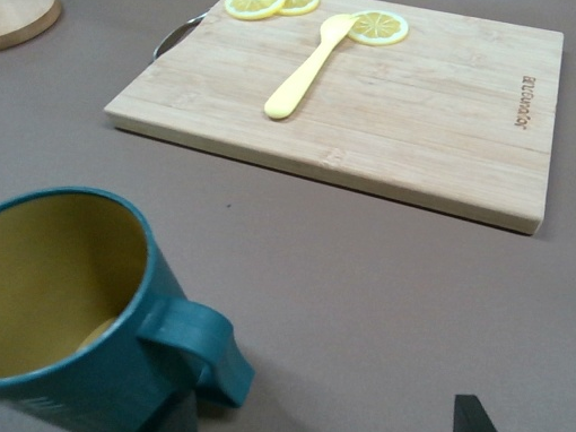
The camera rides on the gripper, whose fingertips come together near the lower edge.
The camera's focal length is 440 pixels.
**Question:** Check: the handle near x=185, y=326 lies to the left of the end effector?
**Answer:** yes

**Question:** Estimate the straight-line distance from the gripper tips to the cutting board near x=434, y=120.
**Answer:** 0.242m

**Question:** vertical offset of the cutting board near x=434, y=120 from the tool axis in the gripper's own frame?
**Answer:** up 0.147m

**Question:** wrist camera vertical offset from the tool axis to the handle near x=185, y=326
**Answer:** up 0.037m

